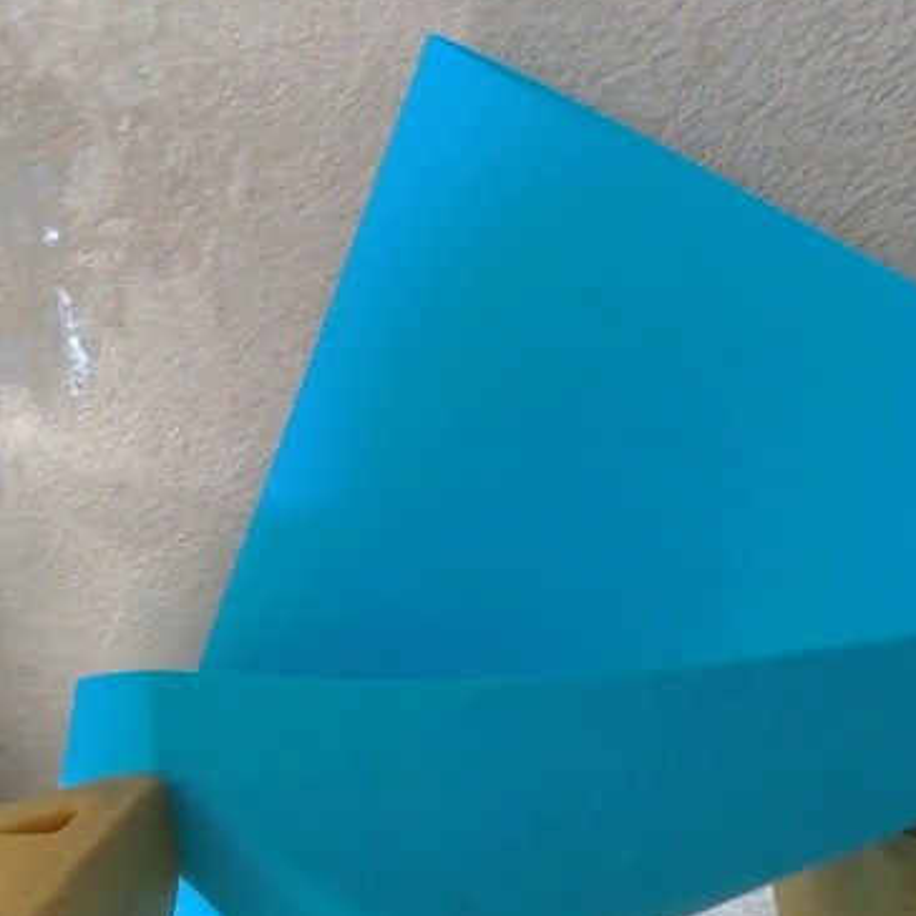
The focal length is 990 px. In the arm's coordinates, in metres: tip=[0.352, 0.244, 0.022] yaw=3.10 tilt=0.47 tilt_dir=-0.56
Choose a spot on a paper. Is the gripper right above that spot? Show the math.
Paper: at (678, 557)
Where the gripper would land: (482, 819)
Offset right in the picture ≈ 0.017 m
Offset up in the picture ≈ 0.028 m
Picture right, in the arm's axes = (cos(yaw), sin(yaw)) = (cos(3.10), sin(3.10)) = (-0.999, 0.042)
Picture up, in the arm's axes = (-sin(yaw), cos(yaw)) = (-0.042, -0.999)
Move = offset right * picture right + offset up * picture up = 0.017 * (-0.999, 0.042) + 0.028 * (-0.042, -0.999) = (-0.018, -0.027) m
Target = tip + move = (0.352, 0.244) + (-0.018, -0.027) = (0.334, 0.217) m
Distance to move = sqrt((-0.018)^2 + (-0.027)^2) = 0.032 m
Lined up (within 0.02 m)? 0.032 >= 0.02, so no
